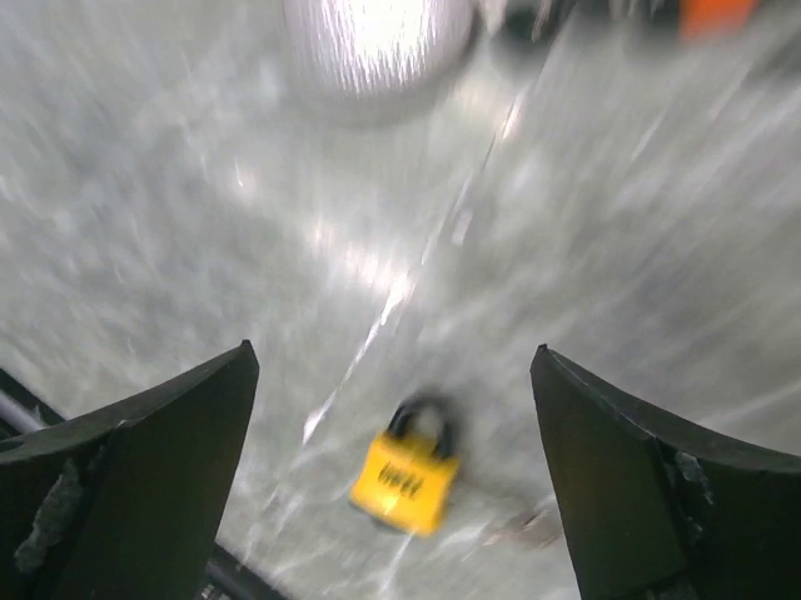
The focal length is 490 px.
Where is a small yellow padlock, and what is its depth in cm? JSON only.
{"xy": [402, 488], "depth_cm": 24.4}
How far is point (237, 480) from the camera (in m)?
0.305
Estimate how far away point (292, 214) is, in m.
0.260
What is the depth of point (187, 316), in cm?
28.9
